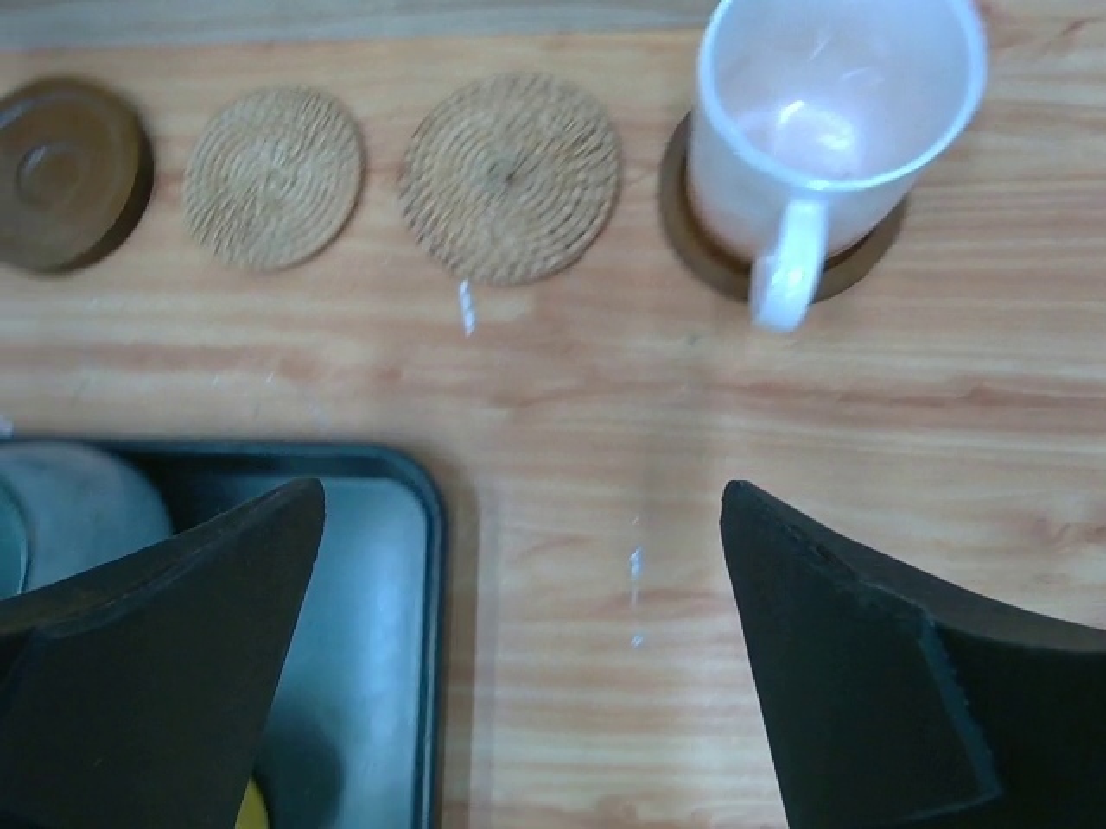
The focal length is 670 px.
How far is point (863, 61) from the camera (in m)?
0.25
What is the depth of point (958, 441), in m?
0.28
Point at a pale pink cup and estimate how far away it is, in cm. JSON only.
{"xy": [832, 99], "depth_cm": 27.4}
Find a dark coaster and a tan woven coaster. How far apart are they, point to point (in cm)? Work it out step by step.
Dark coaster: at (75, 145), depth ≈ 35.4 cm
Tan woven coaster: at (512, 164), depth ≈ 32.4 cm
Difference in the image plane ≈ 23.6 cm
Depth difference = 35.4 - 32.4 = 3.0 cm
Straight-line distance = sqrt(difference in the image plane^2 + depth difference^2) = sqrt(23.6^2 + 3.0^2) = 23.8 cm
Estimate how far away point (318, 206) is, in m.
0.33
